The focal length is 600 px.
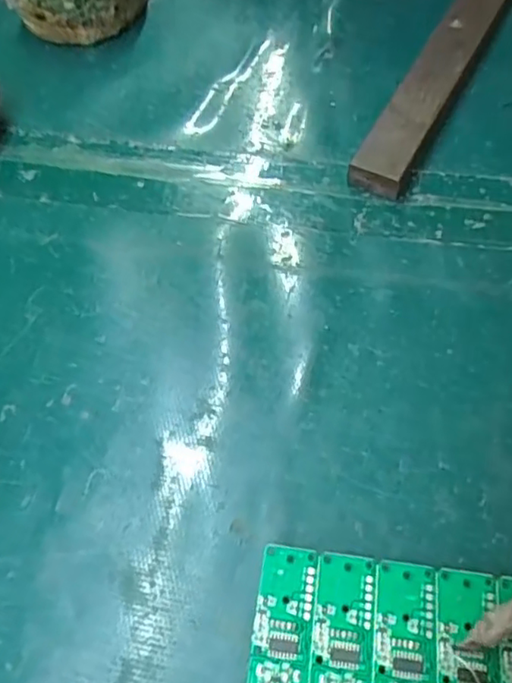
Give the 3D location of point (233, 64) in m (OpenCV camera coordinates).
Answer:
(-0.015, -0.184, 0.390)

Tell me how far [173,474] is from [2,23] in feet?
1.154

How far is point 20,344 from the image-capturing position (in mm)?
297

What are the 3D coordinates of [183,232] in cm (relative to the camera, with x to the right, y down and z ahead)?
(-3.9, -5.9, 32.1)

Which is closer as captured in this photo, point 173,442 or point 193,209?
point 173,442

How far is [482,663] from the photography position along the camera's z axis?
21.2cm

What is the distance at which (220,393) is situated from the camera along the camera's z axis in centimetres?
27.9

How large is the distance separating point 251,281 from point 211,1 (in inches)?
9.49

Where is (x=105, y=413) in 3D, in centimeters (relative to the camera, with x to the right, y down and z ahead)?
(-6.8, 3.3, 27.7)

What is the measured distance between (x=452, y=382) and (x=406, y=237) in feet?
0.275

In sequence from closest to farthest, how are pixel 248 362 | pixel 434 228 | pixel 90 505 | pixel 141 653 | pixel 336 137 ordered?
pixel 141 653
pixel 90 505
pixel 248 362
pixel 434 228
pixel 336 137

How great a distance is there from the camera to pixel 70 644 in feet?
0.768

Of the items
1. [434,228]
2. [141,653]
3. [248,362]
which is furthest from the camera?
[434,228]

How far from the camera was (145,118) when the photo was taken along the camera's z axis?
14.36 inches

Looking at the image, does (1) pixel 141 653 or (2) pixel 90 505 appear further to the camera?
(2) pixel 90 505

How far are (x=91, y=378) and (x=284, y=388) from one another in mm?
91

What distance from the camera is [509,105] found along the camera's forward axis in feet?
1.174

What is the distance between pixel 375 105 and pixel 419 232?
98 millimetres

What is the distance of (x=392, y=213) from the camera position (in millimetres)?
322

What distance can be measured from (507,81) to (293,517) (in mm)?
299

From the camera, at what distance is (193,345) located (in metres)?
0.292

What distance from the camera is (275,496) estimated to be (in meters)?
0.256
